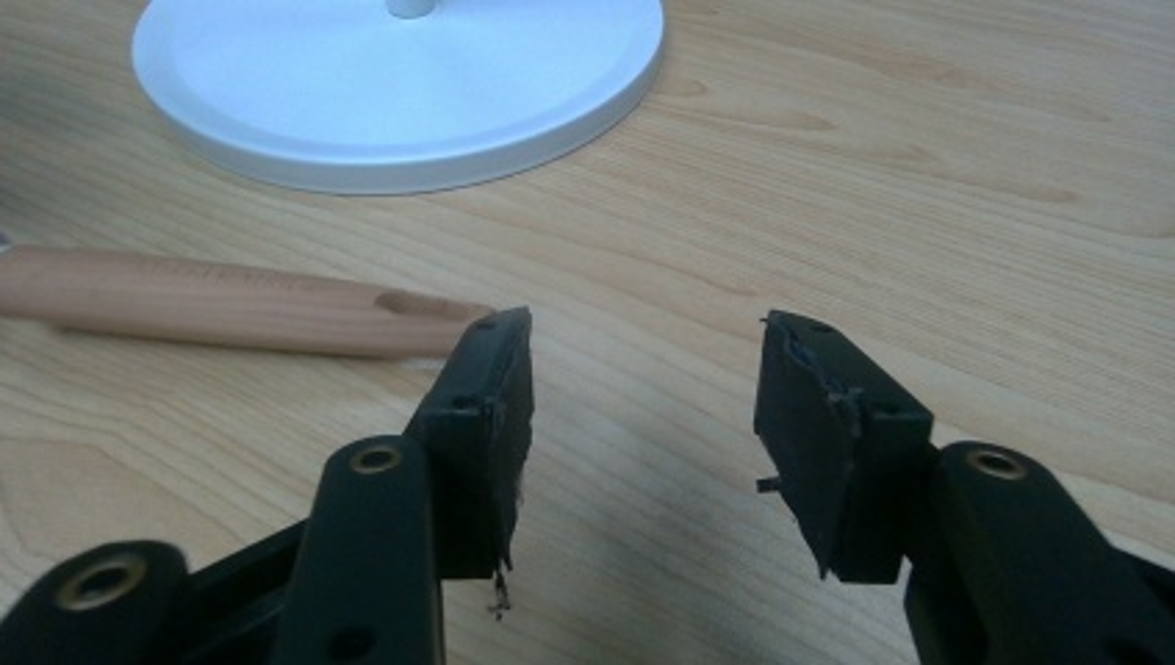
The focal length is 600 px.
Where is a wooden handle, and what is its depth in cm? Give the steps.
Position in the image: (87, 289)
Edges: (237, 345), (246, 268)
Apparent span = √((246 − 237)² + (345 − 268)²) = 78 px
Physical span ≈ 2.0 cm
Depth = focal length × physical span / apparent span = 600 × 2.0 / 78 = 15.4 cm
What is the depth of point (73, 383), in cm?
15.0
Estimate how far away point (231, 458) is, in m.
0.140
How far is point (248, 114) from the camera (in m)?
0.202
